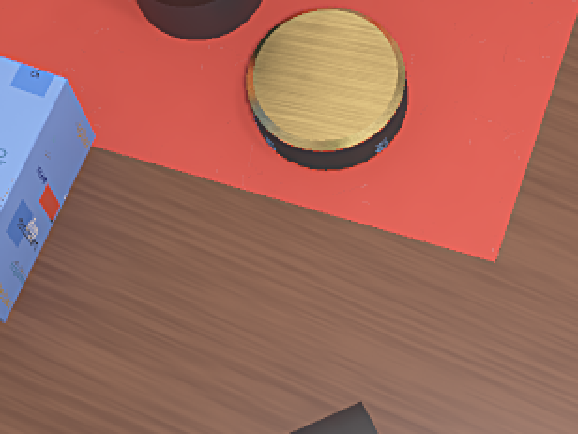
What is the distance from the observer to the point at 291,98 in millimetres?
996

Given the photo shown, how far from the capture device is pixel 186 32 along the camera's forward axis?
3.436ft

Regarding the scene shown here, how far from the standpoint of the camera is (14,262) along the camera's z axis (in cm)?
98.8

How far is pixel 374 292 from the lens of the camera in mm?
988
